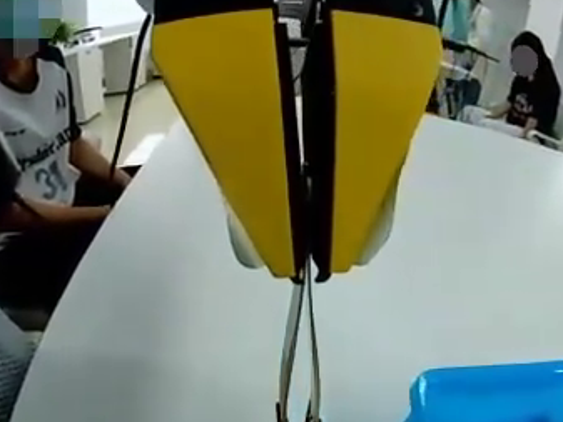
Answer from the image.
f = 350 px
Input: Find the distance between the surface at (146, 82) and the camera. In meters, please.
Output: 4.172
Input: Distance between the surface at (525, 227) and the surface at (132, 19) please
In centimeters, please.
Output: 479.3
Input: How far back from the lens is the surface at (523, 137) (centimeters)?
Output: 171.5
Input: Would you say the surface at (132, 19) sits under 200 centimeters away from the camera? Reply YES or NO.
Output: NO
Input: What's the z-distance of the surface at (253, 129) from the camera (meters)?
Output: 0.057
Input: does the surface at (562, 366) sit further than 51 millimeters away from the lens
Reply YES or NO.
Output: YES
